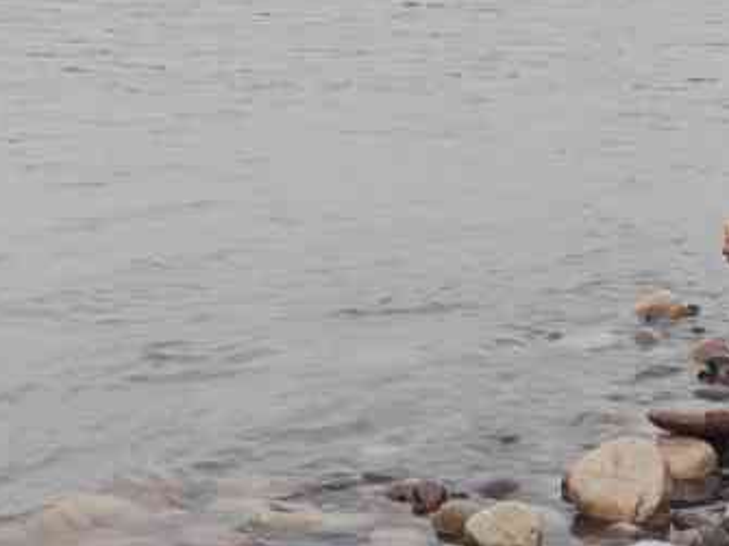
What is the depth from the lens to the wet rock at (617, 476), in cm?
477.3
